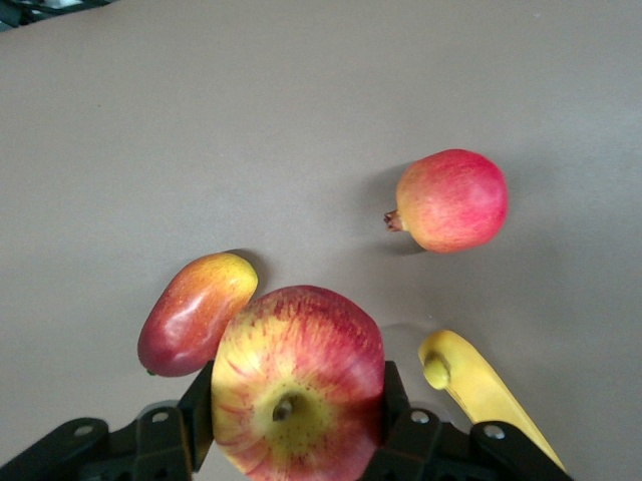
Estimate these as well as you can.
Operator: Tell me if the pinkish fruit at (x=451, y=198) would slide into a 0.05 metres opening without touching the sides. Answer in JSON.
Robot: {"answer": false}
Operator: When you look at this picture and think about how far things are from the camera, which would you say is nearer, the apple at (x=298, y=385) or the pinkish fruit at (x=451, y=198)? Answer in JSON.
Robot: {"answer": "apple"}
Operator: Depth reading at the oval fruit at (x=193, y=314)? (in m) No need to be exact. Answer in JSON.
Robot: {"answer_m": 0.29}
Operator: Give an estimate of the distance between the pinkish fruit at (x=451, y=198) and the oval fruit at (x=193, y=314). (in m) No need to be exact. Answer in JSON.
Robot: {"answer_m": 0.20}
